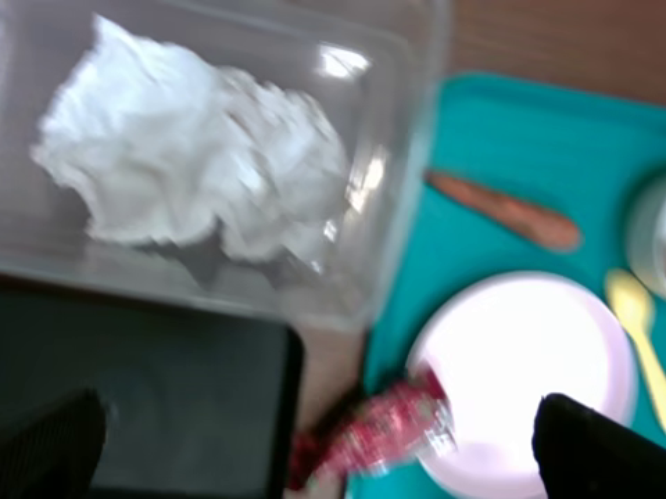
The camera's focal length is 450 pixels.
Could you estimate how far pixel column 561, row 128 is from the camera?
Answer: 34.9 centimetres.
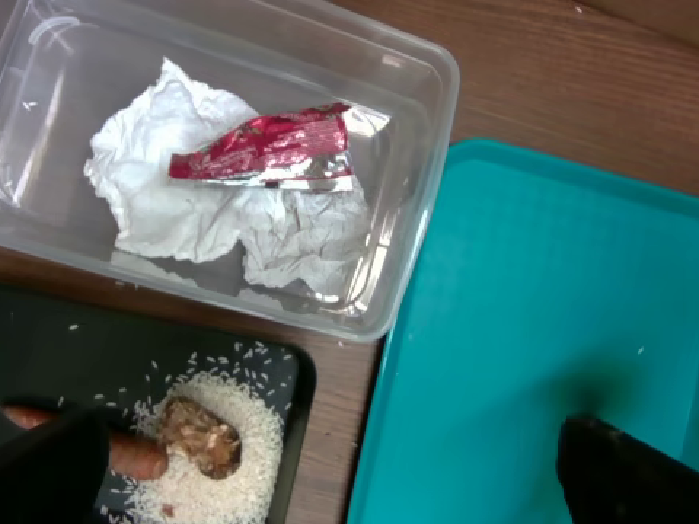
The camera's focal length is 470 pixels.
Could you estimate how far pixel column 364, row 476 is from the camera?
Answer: 37.5 centimetres.
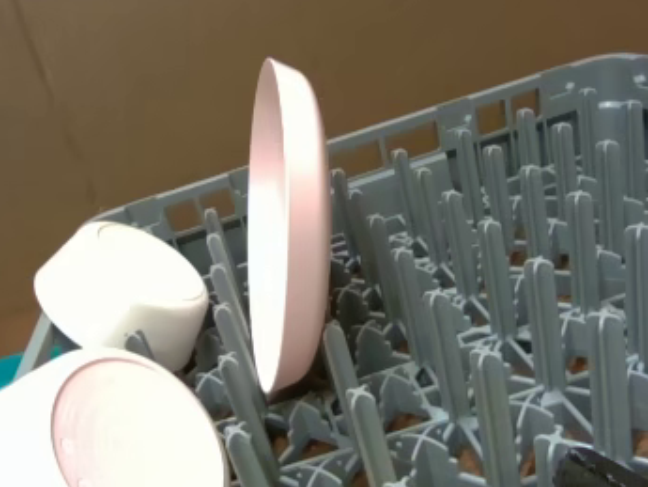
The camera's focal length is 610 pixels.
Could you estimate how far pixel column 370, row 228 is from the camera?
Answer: 44.5 centimetres.
